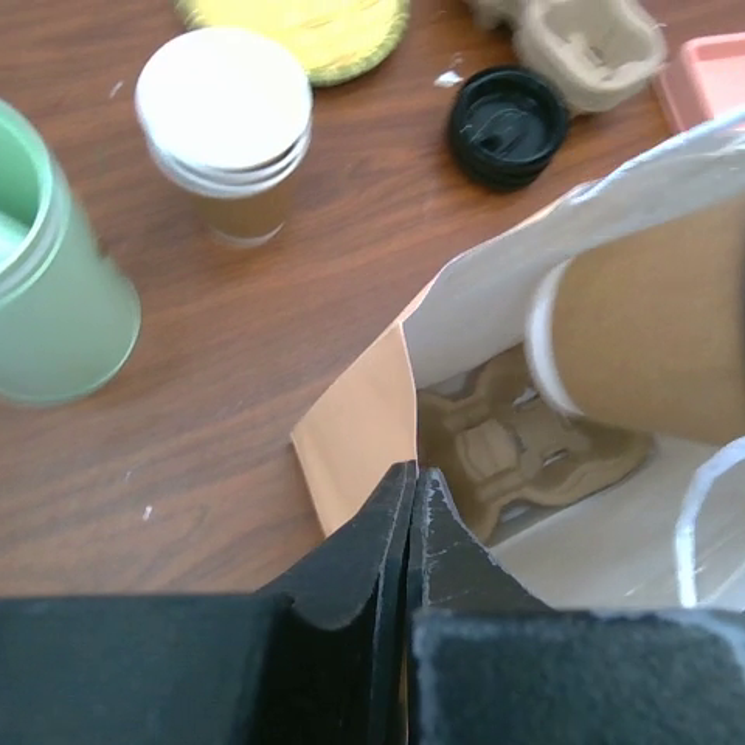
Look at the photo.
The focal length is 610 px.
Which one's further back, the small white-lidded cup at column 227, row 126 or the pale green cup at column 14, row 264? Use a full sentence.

As for the small white-lidded cup at column 227, row 126 and the pale green cup at column 14, row 264, the farther away is the small white-lidded cup.

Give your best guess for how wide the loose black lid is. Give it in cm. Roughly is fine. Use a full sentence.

The real width of the loose black lid is roughly 9 cm.

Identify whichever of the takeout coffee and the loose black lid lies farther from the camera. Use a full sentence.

Of the takeout coffee and the loose black lid, the one with the larger depth is the loose black lid.

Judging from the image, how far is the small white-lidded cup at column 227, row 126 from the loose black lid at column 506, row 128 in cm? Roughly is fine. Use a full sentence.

The direct distance between the small white-lidded cup at column 227, row 126 and the loose black lid works out to 23 cm.

